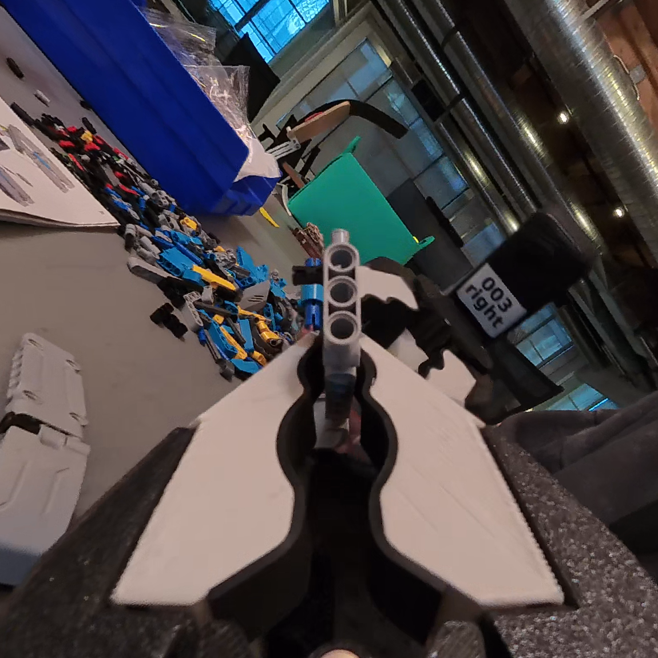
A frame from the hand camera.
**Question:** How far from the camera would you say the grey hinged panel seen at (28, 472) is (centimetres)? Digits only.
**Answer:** 13.1

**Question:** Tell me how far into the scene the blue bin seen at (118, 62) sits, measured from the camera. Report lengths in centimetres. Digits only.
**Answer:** 50.4

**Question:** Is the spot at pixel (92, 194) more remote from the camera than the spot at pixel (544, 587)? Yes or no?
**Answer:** Yes.

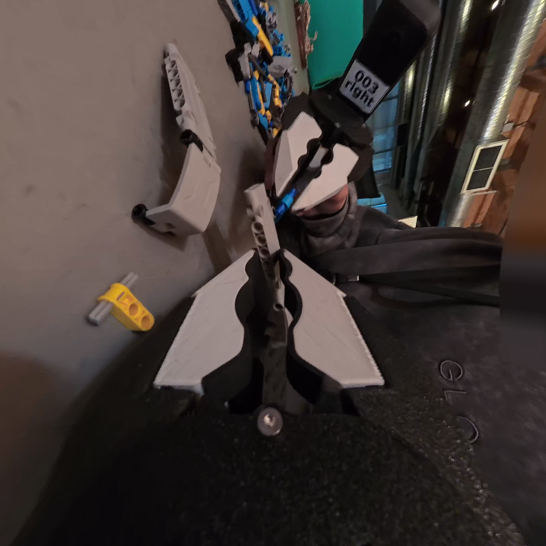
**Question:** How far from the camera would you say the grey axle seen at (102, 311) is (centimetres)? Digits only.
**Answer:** 8.2

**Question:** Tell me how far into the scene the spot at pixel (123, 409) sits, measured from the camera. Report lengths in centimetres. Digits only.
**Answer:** 5.7

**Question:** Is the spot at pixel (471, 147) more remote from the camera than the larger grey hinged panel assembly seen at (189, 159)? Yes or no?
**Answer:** Yes.

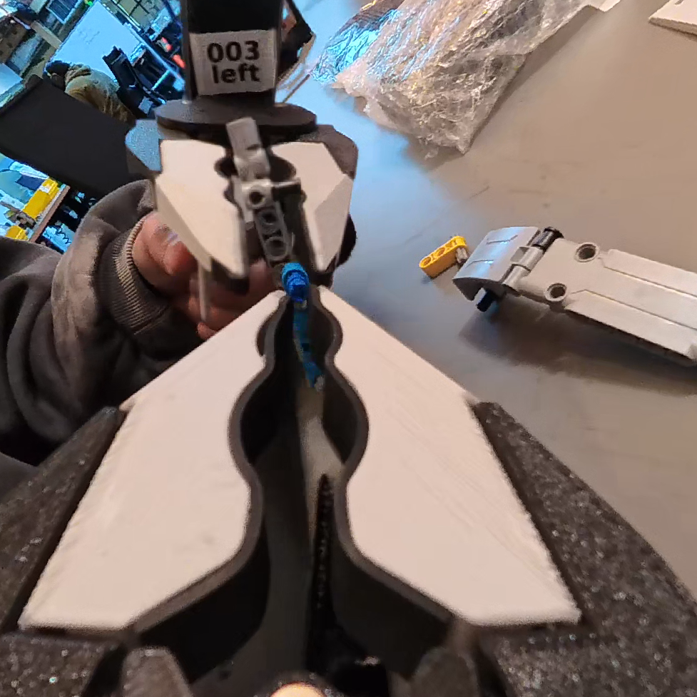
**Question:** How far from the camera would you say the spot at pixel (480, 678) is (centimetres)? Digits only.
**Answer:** 6.1

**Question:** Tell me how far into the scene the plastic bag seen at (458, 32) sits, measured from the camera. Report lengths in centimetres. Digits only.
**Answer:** 32.8

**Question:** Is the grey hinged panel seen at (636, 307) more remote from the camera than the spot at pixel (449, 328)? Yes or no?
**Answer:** No.

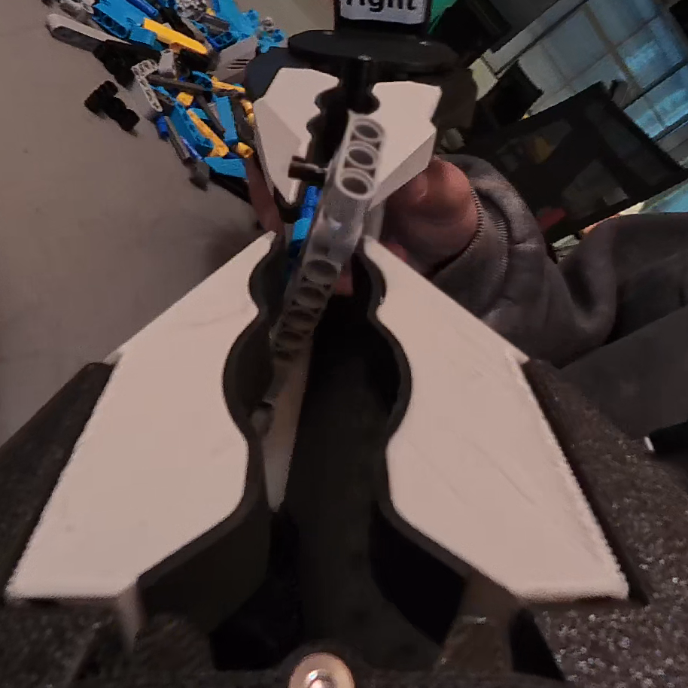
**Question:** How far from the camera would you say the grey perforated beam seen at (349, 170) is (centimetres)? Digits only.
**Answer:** 12.1

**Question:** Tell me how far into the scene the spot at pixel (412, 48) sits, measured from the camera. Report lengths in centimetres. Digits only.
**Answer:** 25.2

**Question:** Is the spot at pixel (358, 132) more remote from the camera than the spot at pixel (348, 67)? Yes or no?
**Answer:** No.

